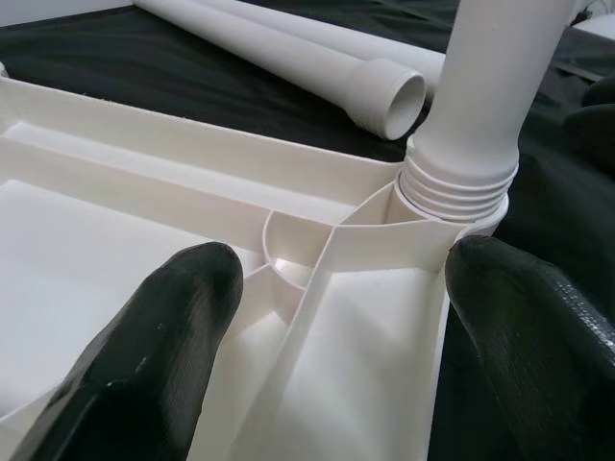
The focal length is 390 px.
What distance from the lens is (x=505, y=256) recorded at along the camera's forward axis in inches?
3.29

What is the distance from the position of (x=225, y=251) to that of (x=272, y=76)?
29.3 cm

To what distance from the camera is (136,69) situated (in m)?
0.36

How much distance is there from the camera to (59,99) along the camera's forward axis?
24.5 centimetres

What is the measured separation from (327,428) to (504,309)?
91 millimetres

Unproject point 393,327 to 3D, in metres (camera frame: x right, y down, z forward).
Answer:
(0.036, 0.043, 0.171)

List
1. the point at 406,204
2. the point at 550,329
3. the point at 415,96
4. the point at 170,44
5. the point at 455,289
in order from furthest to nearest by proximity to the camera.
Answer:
the point at 170,44, the point at 415,96, the point at 406,204, the point at 455,289, the point at 550,329

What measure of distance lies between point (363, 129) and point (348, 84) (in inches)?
1.35

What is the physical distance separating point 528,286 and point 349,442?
0.314 feet

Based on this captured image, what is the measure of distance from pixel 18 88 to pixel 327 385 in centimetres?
26.3

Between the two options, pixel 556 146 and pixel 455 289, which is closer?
pixel 455 289

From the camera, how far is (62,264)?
200 mm

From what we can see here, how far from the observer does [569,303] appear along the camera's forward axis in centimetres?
6.6

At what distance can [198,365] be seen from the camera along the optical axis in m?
0.07

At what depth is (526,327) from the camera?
0.07 meters

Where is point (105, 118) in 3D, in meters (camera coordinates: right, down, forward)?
(-0.128, -0.069, 0.242)

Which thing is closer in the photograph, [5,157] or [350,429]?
[350,429]

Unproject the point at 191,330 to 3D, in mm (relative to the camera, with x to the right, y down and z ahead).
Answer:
(-21, 18, 69)

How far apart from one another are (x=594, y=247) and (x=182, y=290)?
0.788 ft

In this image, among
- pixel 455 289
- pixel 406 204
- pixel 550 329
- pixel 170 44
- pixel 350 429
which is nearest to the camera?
pixel 550 329

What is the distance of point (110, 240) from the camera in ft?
0.70

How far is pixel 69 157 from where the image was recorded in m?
0.23

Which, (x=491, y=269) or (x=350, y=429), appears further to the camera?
(x=350, y=429)
